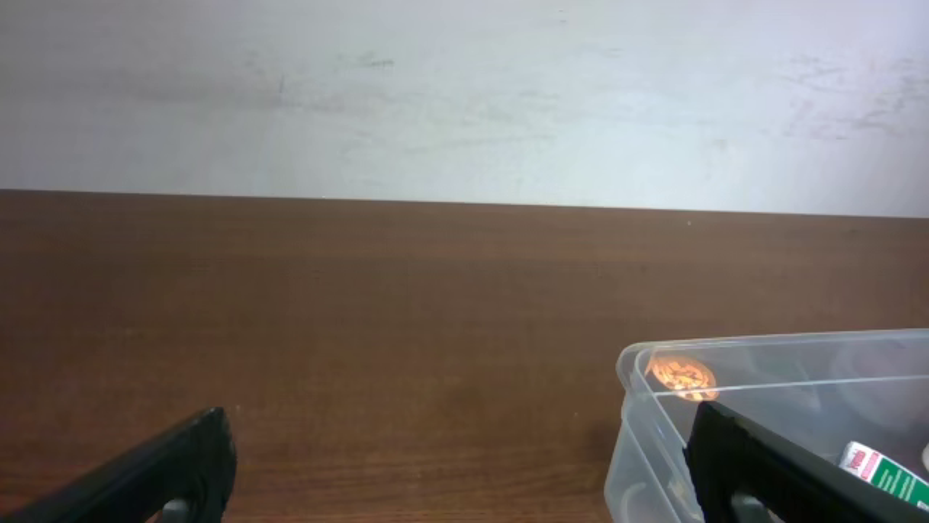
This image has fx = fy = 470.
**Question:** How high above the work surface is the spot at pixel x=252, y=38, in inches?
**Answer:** It's 7.4 inches up.

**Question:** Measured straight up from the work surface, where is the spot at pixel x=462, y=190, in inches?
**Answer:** It's 0.6 inches up.

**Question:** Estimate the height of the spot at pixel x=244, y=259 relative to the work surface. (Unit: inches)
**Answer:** Its height is 0.0 inches.

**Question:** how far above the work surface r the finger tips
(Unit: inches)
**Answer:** I'd estimate 6.9 inches.

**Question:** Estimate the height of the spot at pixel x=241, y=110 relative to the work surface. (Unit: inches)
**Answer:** Its height is 4.2 inches.

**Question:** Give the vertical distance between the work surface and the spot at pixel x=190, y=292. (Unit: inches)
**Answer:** It's 0.0 inches up.

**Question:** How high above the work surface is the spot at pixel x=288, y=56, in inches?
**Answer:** It's 6.7 inches up.

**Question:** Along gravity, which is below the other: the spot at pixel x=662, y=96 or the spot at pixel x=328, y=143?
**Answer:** The spot at pixel x=328, y=143 is lower.

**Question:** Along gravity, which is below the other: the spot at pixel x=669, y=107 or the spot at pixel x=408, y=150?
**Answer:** It's the spot at pixel x=408, y=150.

